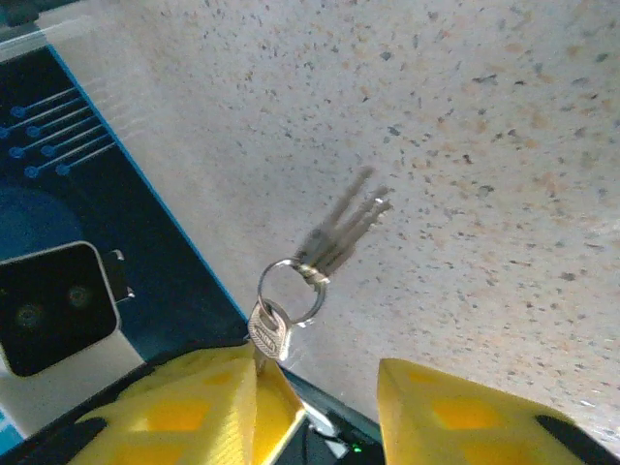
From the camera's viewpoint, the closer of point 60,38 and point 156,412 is point 156,412.
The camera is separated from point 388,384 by 8.1 cm.
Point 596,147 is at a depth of 9.1 cm.
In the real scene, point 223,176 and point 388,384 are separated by 25.8 cm, point to point.
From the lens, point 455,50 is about 10.3 cm away.
